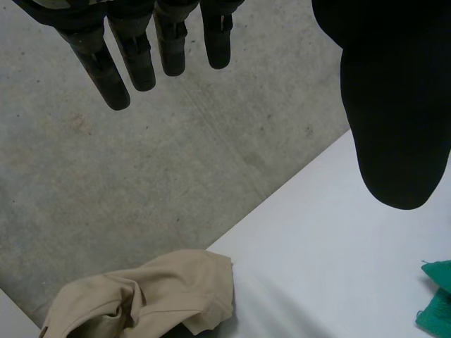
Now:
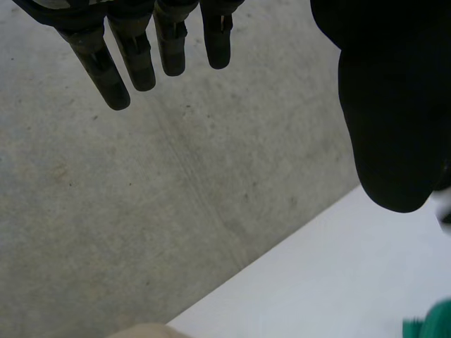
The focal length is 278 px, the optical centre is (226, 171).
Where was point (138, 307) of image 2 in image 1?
[172, 241]
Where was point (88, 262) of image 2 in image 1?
[120, 205]
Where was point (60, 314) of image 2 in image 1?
[104, 253]
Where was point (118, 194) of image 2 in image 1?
[137, 139]
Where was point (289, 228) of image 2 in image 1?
[307, 156]
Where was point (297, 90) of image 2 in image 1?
[305, 11]
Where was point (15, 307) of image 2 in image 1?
[63, 249]
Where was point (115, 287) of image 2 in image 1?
[149, 225]
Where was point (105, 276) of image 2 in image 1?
[138, 216]
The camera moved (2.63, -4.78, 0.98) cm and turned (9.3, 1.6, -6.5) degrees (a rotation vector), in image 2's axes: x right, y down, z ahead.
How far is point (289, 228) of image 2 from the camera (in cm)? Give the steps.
Match in image 1: (307, 156)
Lens distortion: small
Without the rotation = (307, 156) rotated by (-9.3, -1.6, 6.5) degrees = (298, 210)
Shift in y = 210 - 228 = -18 px
Pixels from centre = 210 - 171 = 39 px
Depth = (focal length * move down - pixels from centre * move ahead) / shift = (278 * (-4.78) - 39 * 0.98) / (-18) = (-1328.84 - 38.22) / (-18) = -1367.06 / (-18) = 75.9 cm
